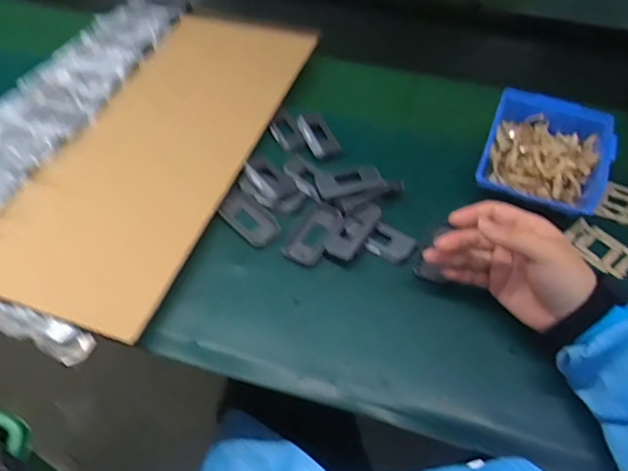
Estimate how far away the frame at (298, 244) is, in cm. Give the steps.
Edge pixels: (332, 207), (295, 262)
Actual span: about 7.0 cm
Apparent span = sqrt((332 - 295)^2 + (262 - 207)^2) = 66 px
Focal length: about 490 px
Depth = focal length * actual span / apparent span = 490 * 7.0 / 66 = 52.0 cm
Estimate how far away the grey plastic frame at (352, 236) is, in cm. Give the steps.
Edge pixels: (373, 204), (334, 257)
Actual span: about 7.1 cm
Apparent span = sqrt((373 - 334)^2 + (257 - 204)^2) = 66 px
Depth = focal length * actual span / apparent span = 490 * 7.1 / 66 = 52.7 cm
